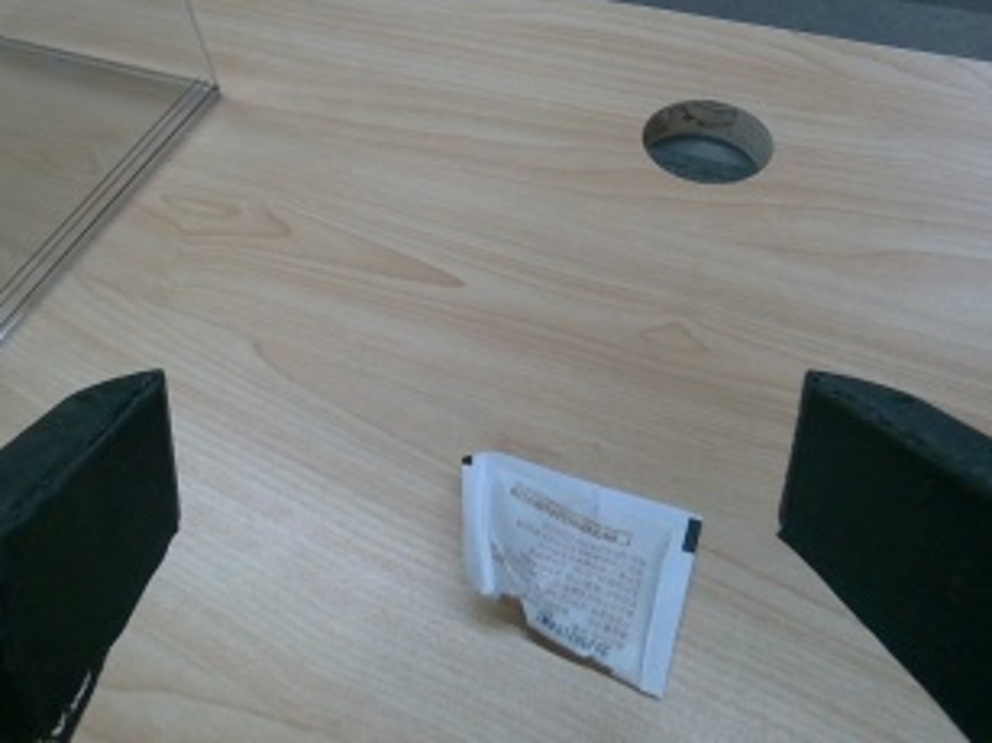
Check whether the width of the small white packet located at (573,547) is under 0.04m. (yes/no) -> no
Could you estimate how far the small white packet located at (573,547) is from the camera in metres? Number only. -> 0.189
